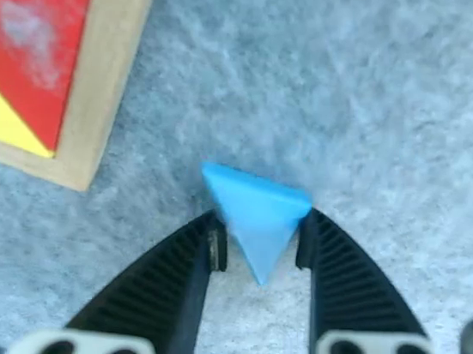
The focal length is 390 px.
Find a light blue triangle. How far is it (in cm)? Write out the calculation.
Location: (256, 201)
Edges: (226, 227), (295, 188)
Size in the image = √((295 − 226)² + (227 − 188)²) = 79 px
Physical size ≈ 2.3 cm
Distance = focal length × physical size ÷ size in the image = 390 × 2.3 ÷ 79 = 11.4 cm
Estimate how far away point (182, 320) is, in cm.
8.4
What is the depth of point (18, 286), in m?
0.163
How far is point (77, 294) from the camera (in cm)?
16.1
